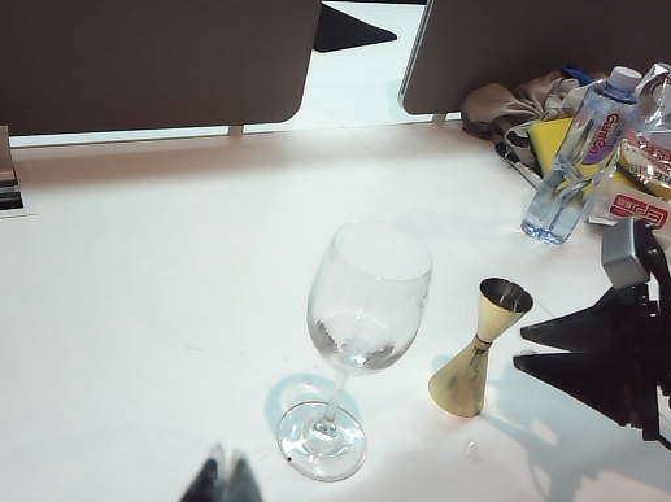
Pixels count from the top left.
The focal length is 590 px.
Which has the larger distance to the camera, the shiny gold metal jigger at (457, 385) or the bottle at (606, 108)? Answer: The bottle
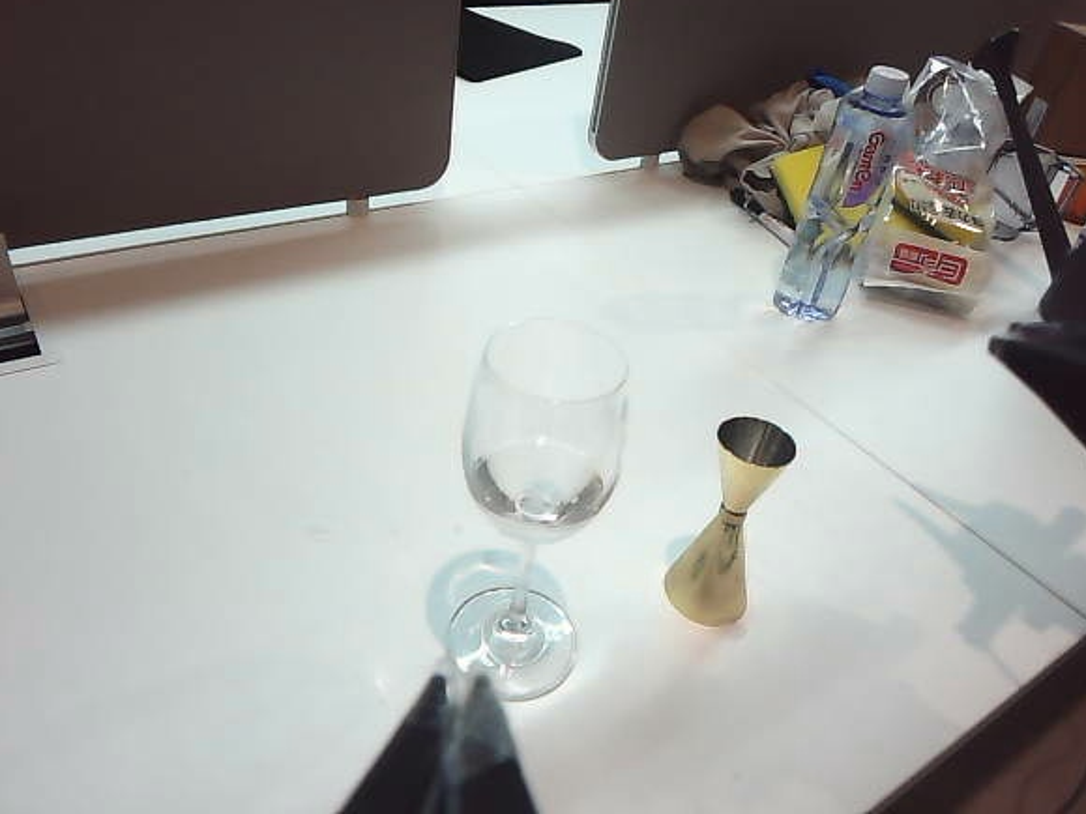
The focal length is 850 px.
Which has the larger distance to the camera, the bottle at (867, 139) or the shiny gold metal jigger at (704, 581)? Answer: The bottle
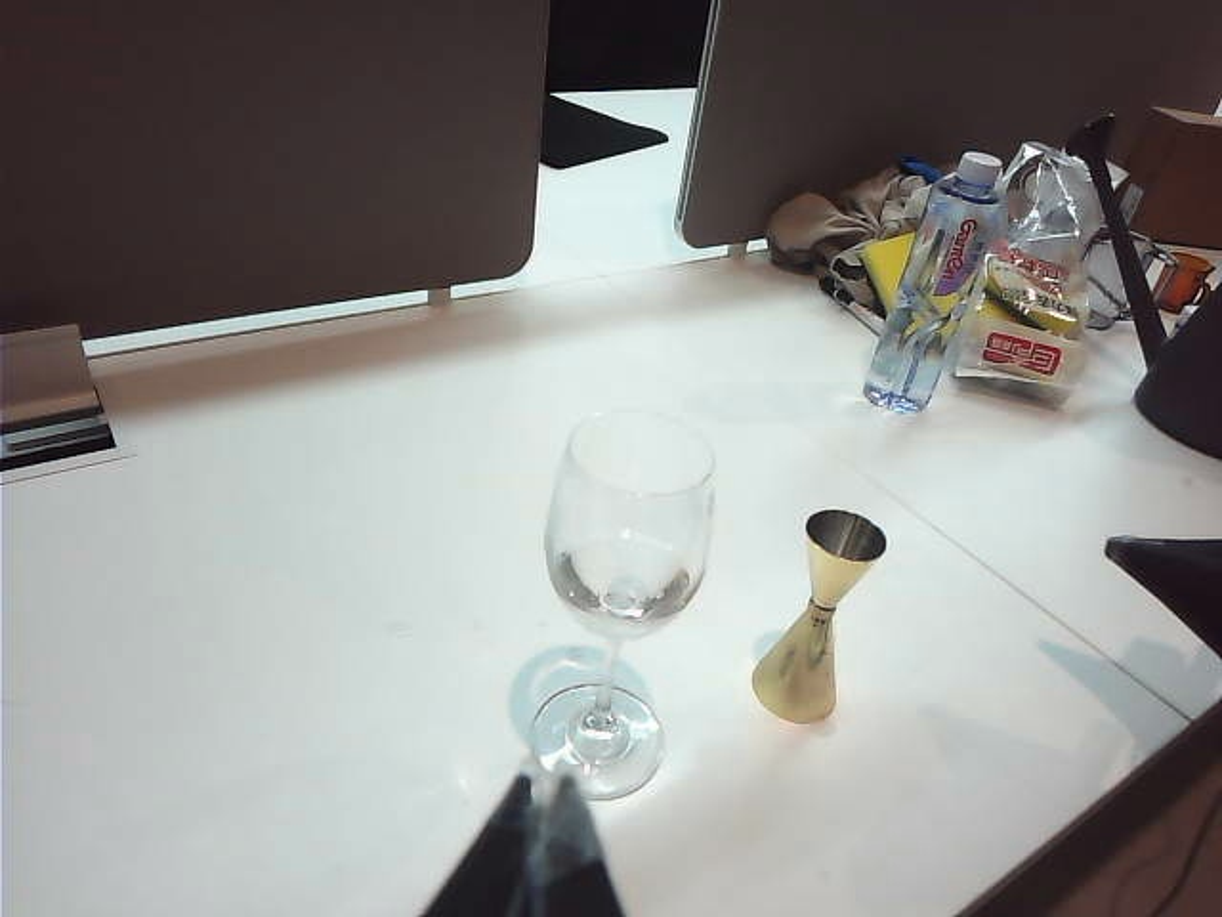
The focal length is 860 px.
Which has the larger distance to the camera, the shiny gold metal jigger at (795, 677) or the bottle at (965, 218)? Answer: The bottle
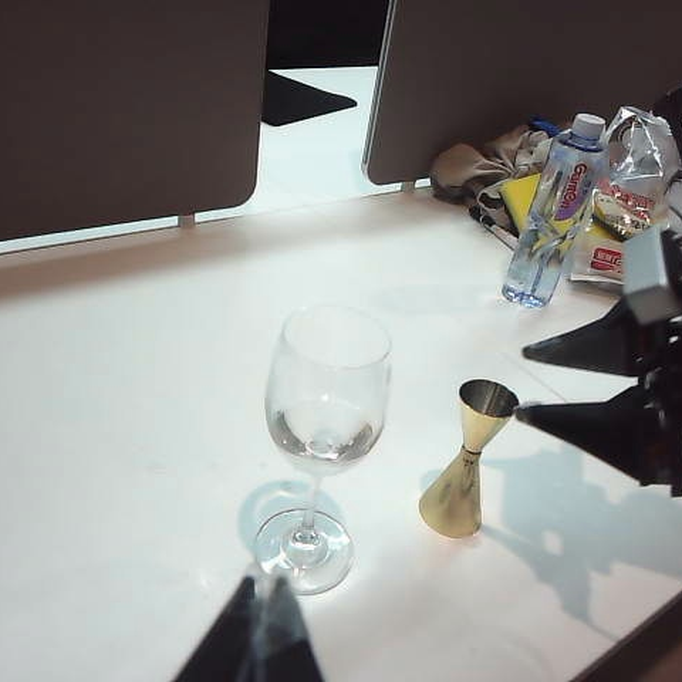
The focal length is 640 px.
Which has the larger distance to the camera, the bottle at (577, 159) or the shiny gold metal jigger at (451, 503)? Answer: The bottle
